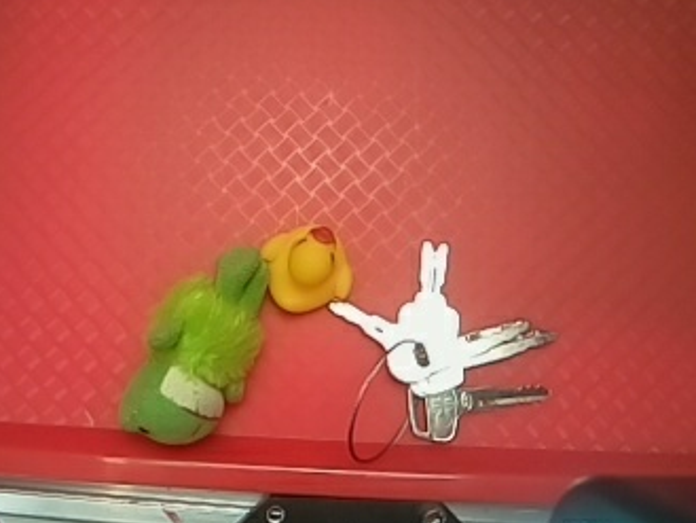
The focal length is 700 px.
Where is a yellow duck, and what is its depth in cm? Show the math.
Pixel: (307, 265)
Edges: (293, 231), (318, 308)
Size in pixels = √((318 − 293)² + (308 − 231)²) = 81 px
Physical size ≈ 3.1 cm
Depth = focal length × physical size ÷ size in pixels = 700 × 3.1 ÷ 81 = 26.8 cm
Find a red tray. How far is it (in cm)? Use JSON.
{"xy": [561, 75], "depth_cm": 28.0}
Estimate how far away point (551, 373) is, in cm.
27.2
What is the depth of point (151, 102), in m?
0.284
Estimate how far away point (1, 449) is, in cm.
26.8
